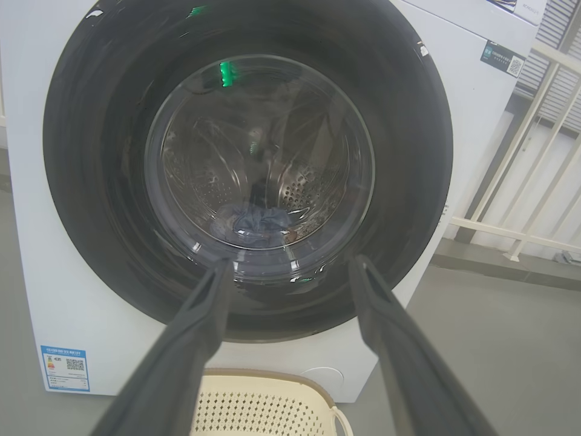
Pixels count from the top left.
Q1. If you measured straight from the door at <94, 182> to pixel <428, 97> with a ruler, what would you get?
[A] 38.5cm [B] 23.2cm
A1. A

Q2. Camera distance of the door at <94, 182>?
[A] 4.0cm [B] 33.2cm [C] 8.2cm [D] 16.4cm
A2. B

Q3. What is the depth value of pixel <178, 216>?
[A] 89.9cm [B] 41.1cm [C] 196.9cm
A3. B

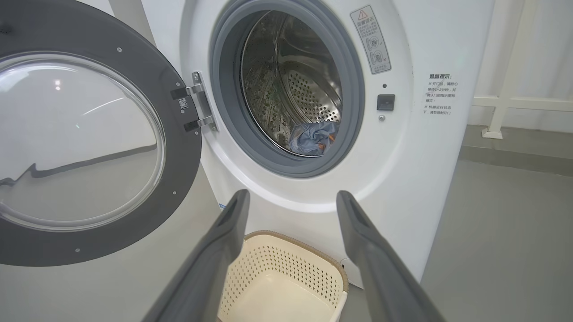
Q4. If you measured straight from pixel <308, 90> to the basket at <286, 268> with a ruler, what would you get?
[A] 56.4cm [B] 33.9cm [C] 93.9cm
A4. A

Q5. Camera distance of the basket at <286, 268>?
[A] 96.9cm [B] 36.5cm [C] 59.4cm [D] 158.0cm
A5. C

Q6. What is the depth value of pixel <358, 157>?
[A] 25.5cm [B] 53.0cm [C] 36.8cm [D] 76.3cm
A6. C

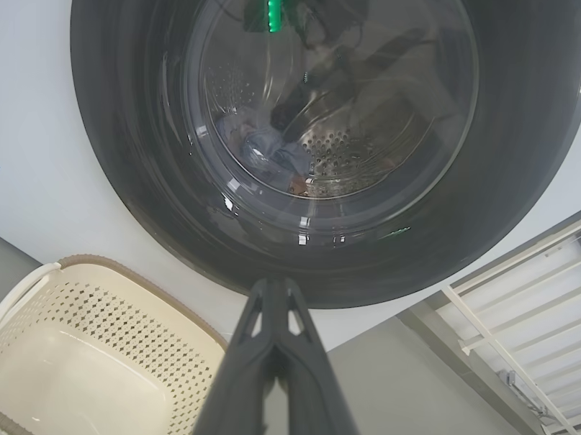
Q7. If you measured straight from pixel <217, 91> to the white railing at <580, 318> with a ruler, what would you get?
[A] 206.2cm [B] 305.0cm
A7. A

Q8. Camera distance of the white railing at <580, 318>?
[A] 277.2cm [B] 165.1cm
A8. B

Q9. What is the depth value of pixel <295, 218>?
[A] 45.8cm [B] 83.4cm [C] 151.9cm
A9. A

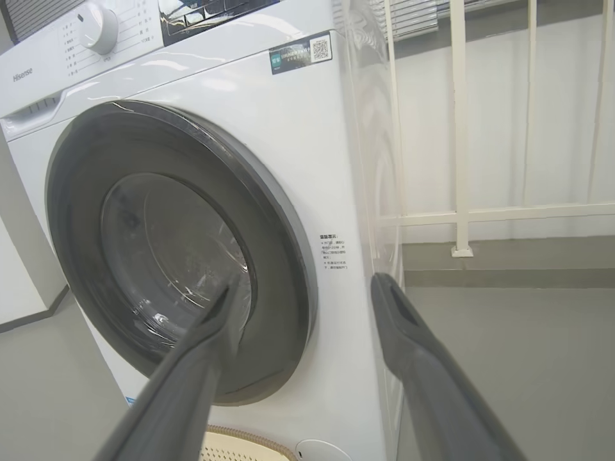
Q10. If you measured straight from the white railing at <526, 212> to pixel <106, 204> with a ruler, what would you get?
[A] 276.3cm [B] 126.1cm
A10. B

Q11. Camera distance of the white railing at <526, 212>?
[A] 112.7cm [B] 163.0cm
A11. A

Q12. What is the depth value of pixel <536, 167>?
[A] 114.2cm [B] 57.7cm
A12. A

